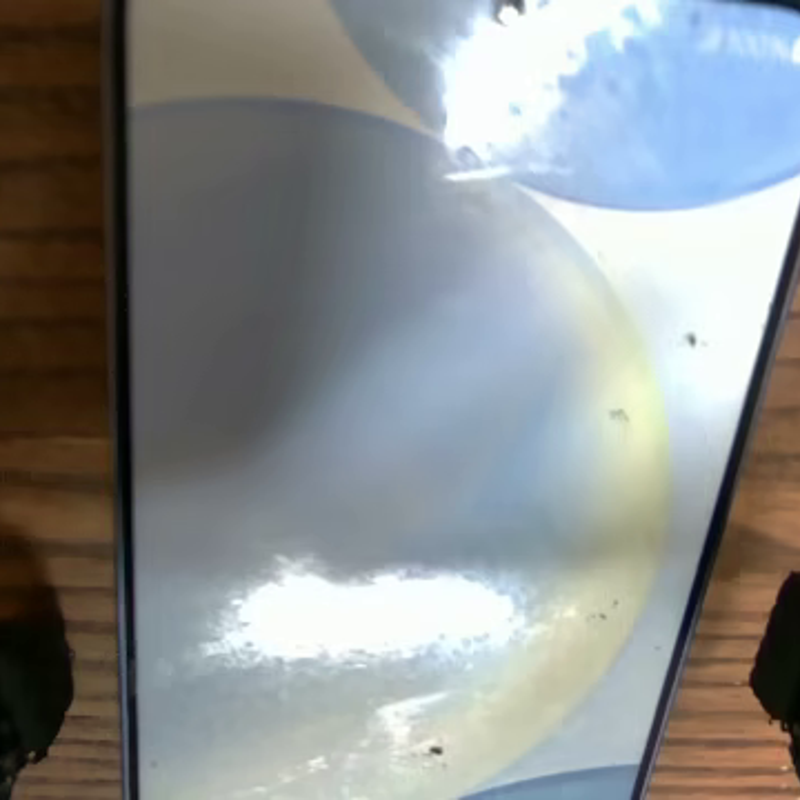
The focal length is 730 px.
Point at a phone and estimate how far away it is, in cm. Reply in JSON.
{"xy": [465, 198], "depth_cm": 7.4}
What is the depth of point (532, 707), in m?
0.100
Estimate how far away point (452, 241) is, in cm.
7.5
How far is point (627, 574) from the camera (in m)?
0.093
